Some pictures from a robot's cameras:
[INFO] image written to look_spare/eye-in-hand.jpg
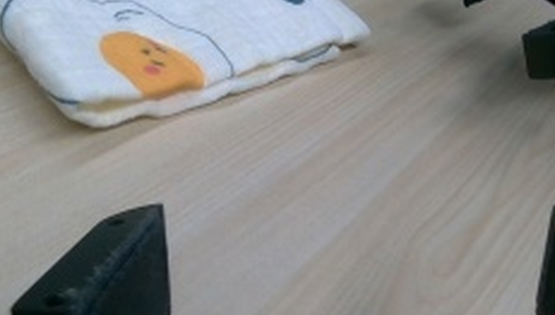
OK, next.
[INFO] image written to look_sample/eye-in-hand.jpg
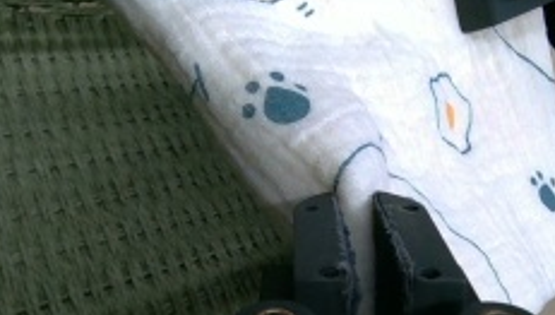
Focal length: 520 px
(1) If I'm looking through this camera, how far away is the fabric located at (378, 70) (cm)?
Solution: 17.5 centimetres
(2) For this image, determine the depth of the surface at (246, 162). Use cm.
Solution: 13.2 centimetres
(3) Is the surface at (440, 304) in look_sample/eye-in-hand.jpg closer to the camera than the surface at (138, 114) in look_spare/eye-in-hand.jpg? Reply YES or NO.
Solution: YES
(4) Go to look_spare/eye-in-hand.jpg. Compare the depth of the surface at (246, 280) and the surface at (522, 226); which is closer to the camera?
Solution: The surface at (246, 280)
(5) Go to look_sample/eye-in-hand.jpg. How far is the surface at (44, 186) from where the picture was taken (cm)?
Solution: 28.8 centimetres
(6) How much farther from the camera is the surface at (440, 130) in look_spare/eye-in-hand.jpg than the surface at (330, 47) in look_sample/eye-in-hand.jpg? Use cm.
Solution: 7.2 centimetres
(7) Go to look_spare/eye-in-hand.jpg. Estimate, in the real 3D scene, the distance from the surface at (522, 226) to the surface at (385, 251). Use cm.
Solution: 7.1 centimetres
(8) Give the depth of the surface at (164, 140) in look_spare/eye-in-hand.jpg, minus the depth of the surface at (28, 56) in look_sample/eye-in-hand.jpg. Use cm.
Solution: -14.2 centimetres
